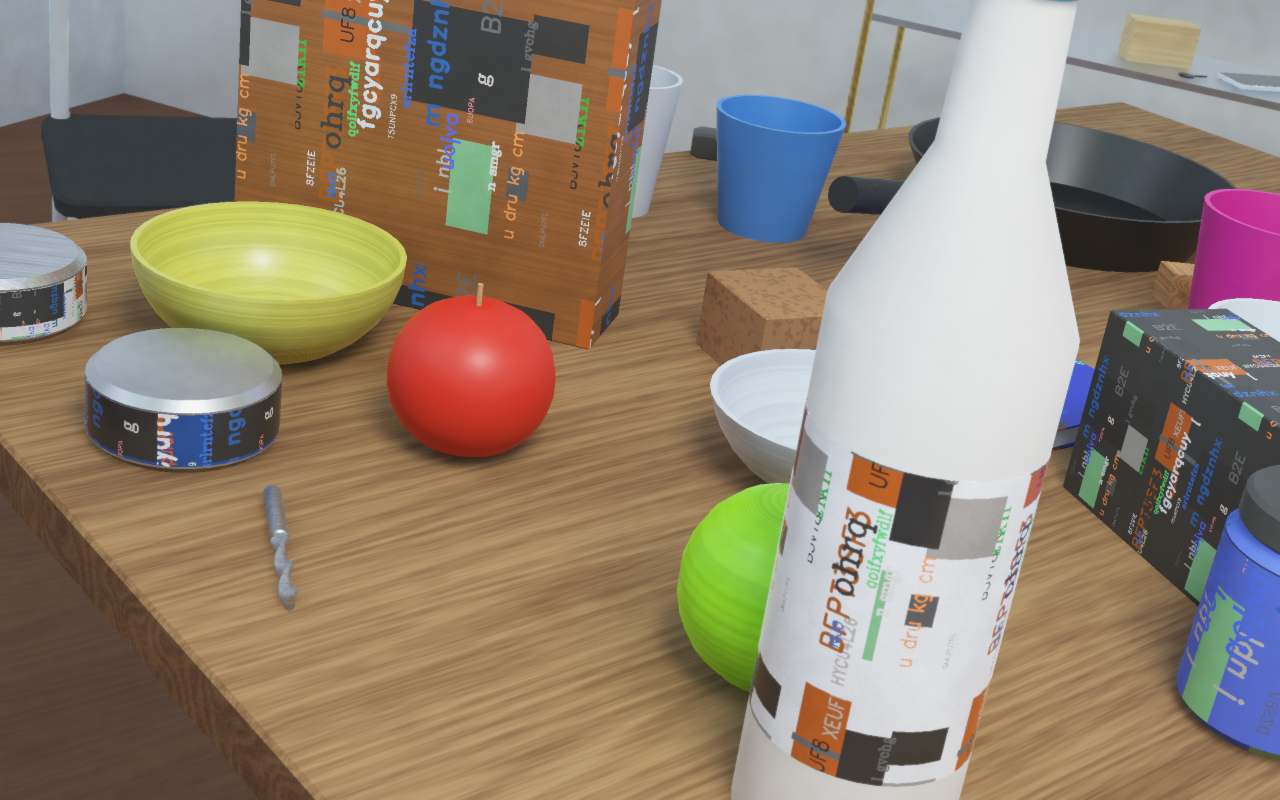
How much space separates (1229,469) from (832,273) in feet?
1.28

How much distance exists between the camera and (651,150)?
1098mm

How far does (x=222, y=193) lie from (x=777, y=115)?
151.7 cm

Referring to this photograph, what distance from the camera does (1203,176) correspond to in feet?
4.12

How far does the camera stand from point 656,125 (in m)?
1.09

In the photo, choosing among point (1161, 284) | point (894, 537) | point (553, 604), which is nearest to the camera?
point (894, 537)

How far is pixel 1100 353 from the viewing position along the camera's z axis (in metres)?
0.81

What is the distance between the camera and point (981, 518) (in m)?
0.49

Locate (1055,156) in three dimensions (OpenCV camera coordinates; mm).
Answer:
(325, -191, 1320)

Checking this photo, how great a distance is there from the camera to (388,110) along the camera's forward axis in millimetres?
891

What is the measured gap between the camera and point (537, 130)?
0.87m

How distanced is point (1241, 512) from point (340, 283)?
0.48m

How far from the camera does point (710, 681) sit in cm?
64.3

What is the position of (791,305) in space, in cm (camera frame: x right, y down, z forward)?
(8.0, -5.0, 89.1)

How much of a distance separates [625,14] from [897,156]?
1.795ft

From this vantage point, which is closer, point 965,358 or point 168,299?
point 965,358

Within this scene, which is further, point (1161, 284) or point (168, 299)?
point (1161, 284)
